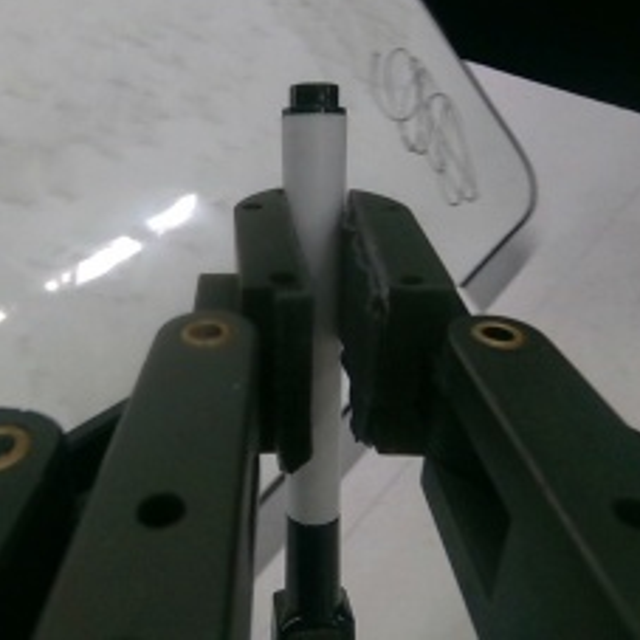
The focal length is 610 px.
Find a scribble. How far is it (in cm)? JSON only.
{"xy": [415, 105], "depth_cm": 30.8}
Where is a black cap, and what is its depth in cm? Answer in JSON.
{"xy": [311, 97], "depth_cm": 10.4}
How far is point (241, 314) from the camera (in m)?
0.09
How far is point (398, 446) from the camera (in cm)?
9.2
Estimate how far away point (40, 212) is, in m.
0.20
